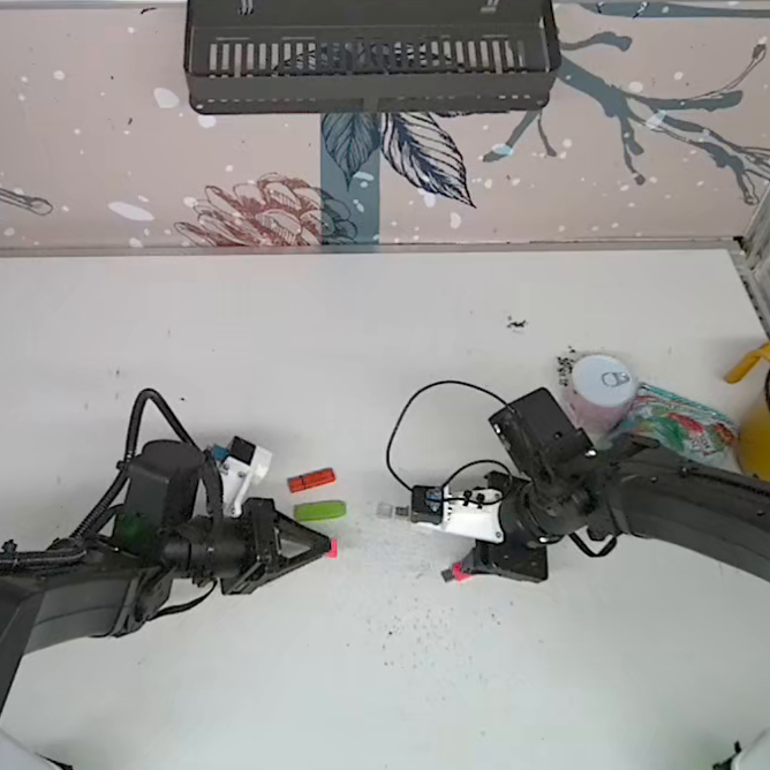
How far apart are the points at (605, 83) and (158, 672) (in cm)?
88.3
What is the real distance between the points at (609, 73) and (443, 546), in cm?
62.7
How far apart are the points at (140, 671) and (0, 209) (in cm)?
69.7
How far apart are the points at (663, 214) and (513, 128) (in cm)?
27.9
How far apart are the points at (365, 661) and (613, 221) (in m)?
0.75
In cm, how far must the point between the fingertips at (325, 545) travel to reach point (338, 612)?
8.8
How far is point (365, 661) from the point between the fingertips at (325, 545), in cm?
12.7
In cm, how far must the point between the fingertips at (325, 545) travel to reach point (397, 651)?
13.4
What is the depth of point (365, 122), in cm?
112.4
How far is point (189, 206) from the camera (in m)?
1.23
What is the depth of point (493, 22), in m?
0.95
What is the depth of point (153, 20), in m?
1.01
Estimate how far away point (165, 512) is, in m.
0.74
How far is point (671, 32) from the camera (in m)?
1.02
